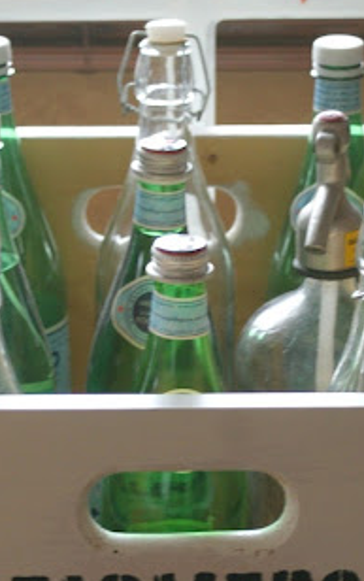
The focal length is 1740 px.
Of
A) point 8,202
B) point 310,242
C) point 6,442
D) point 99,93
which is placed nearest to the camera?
point 6,442

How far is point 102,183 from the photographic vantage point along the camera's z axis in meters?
1.17

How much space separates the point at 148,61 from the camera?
1043 millimetres

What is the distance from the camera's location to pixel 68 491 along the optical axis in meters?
0.78

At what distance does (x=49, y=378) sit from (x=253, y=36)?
92 centimetres

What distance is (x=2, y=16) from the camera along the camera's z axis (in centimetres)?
132

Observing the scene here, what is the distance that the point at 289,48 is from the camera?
190 cm

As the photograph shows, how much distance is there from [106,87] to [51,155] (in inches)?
29.9

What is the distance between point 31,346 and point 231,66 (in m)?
0.93

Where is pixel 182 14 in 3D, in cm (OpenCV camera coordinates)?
(0, -21, 132)

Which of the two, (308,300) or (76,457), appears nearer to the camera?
(76,457)

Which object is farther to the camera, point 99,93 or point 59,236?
point 99,93

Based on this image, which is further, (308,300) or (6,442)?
(308,300)

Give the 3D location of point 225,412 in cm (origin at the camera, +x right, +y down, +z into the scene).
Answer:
(2, 5, 76)

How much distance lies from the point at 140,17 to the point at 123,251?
283mm

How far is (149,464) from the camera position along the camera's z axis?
0.77 meters

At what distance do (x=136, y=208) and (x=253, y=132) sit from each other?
234 millimetres

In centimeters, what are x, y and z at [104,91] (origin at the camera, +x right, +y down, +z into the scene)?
(-8, -22, 191)

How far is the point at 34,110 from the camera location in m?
1.92

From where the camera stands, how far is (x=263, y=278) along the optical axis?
46.6 inches

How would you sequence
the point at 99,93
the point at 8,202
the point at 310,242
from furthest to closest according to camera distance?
the point at 99,93
the point at 8,202
the point at 310,242

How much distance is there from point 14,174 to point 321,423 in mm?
420

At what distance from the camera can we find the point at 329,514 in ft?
2.58
